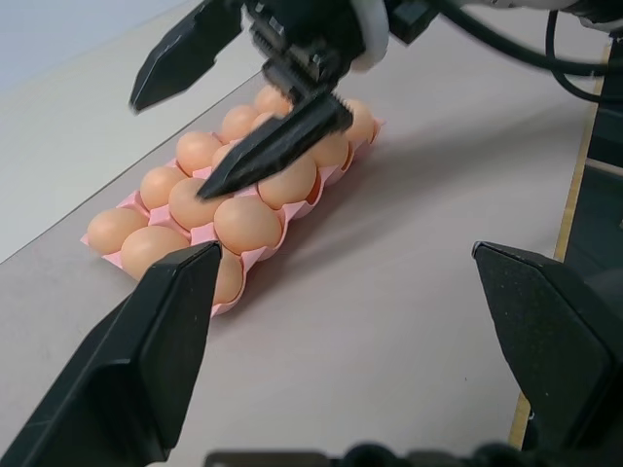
(1) Now determine: the egg carton at column 255, row 255 or the surface at column 202, row 143, which is farther from the camera?
a. the surface at column 202, row 143
b. the egg carton at column 255, row 255
Solution: a.
(2) What is the direct line distance between the surface at column 234, row 178 and the egg carton at column 255, row 255?
a. 25.8 cm
b. 7.7 cm
c. 14.1 cm
Solution: b.
(3) Depth-wise, how much farther is the surface at column 341, row 347 than the surface at column 260, row 18?
a. 1.6 cm
b. 7.6 cm
c. 2.6 cm
d. 4.5 cm
Solution: d.
(4) Depth reading at the surface at column 234, row 178?
a. 16.9 cm
b. 9.6 cm
Solution: a.
(5) Tell me how far into the scene the surface at column 473, row 232 sits, measured from the camera.
a. 15.5 cm
b. 25.7 cm
Solution: b.
(6) Which of the surface at column 284, row 157 and the surface at column 168, row 194 is the camera farther from?
a. the surface at column 168, row 194
b. the surface at column 284, row 157
Solution: a.
